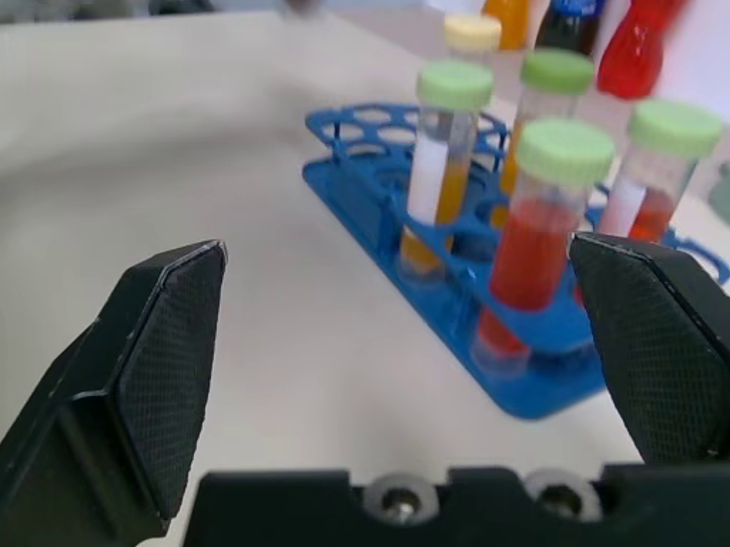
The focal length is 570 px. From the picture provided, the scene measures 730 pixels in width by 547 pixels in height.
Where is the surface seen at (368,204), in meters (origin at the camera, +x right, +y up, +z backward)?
(0.002, 0.042, -0.341)

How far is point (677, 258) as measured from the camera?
81 millimetres

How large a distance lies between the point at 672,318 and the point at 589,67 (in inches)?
9.35

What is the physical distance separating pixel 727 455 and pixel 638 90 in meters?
0.626

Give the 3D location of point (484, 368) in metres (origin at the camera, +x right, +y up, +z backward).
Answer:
(0.055, -0.043, -0.261)

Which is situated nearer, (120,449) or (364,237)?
(120,449)

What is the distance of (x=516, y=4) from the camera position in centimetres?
68.4

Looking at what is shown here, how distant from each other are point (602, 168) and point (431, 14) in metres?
0.732

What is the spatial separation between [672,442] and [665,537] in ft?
0.105

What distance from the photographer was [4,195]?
34.5 centimetres

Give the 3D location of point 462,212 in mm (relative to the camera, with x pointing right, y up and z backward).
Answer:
(51, 32, -294)

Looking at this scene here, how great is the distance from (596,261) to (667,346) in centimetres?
2.4

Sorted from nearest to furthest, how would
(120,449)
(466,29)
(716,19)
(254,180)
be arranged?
(120,449)
(466,29)
(254,180)
(716,19)

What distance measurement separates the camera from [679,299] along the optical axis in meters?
0.073

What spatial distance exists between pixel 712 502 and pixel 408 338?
237 mm

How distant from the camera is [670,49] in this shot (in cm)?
59.3

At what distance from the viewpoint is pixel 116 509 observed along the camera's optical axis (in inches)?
2.60

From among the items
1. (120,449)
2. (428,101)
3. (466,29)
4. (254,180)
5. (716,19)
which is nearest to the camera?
(120,449)

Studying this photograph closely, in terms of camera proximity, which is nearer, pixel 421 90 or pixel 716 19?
pixel 421 90

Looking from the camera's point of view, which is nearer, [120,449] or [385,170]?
[120,449]

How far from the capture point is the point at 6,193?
348mm

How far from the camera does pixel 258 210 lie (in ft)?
1.188

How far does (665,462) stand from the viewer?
0.249 ft
